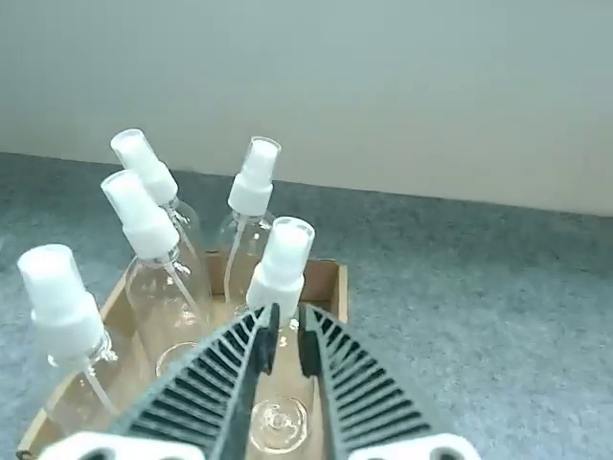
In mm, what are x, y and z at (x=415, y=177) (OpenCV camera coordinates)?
(103, -56, 456)

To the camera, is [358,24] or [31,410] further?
[358,24]

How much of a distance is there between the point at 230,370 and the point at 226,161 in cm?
39.8

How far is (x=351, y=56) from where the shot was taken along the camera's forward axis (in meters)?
0.389

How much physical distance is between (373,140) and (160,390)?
1.249 feet

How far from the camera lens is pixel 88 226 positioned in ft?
1.315

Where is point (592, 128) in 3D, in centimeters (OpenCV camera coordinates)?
(25.4, -9.4, 40.0)

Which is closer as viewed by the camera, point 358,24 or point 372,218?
point 358,24

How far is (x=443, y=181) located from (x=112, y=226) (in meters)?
0.331

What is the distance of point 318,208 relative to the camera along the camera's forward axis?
1.447 ft

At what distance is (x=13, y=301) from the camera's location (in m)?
0.327

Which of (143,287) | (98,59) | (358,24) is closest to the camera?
(143,287)

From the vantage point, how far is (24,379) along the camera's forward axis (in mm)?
276

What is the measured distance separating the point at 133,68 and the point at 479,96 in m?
0.330

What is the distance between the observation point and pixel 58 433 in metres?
0.222

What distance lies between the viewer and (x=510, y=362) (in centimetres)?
30.2

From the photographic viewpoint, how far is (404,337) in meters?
0.315
